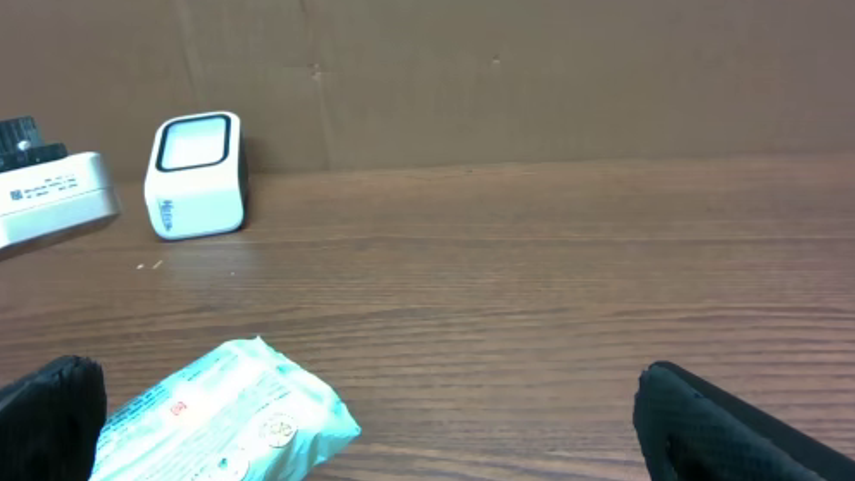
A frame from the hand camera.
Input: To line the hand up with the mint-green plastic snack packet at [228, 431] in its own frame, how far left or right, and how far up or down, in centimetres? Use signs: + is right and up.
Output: [-4.8, -8.3]
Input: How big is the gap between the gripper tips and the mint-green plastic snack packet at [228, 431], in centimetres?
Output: 11.5
